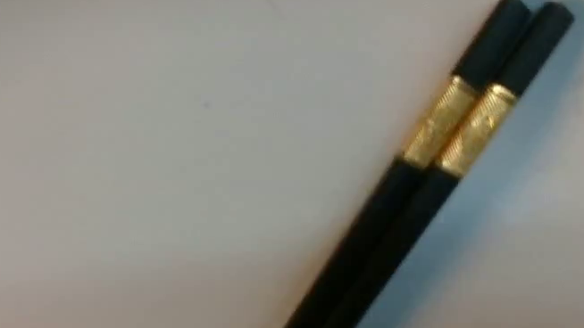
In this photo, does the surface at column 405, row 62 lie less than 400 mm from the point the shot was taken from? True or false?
true
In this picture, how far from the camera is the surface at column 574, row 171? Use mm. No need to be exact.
177
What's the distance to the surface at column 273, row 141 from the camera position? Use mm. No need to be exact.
179
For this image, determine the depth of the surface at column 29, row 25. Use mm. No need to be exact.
180
